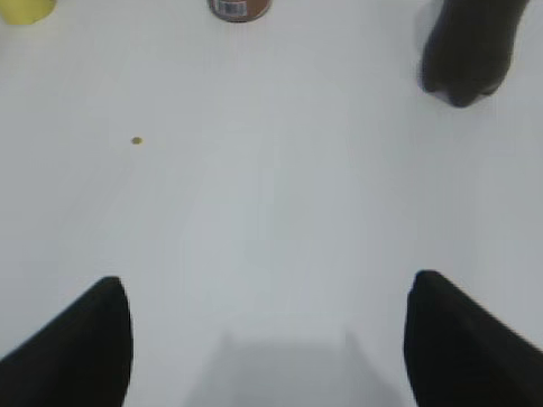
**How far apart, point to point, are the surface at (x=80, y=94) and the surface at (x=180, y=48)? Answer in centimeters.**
8.4 centimeters

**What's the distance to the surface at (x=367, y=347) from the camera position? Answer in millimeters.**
292 millimeters

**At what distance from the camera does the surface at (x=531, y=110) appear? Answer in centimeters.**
38.1 centimeters

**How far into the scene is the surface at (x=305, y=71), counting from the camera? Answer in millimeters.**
413 millimeters

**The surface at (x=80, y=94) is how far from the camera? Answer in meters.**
0.407 meters

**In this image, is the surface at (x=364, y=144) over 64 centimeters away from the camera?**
no

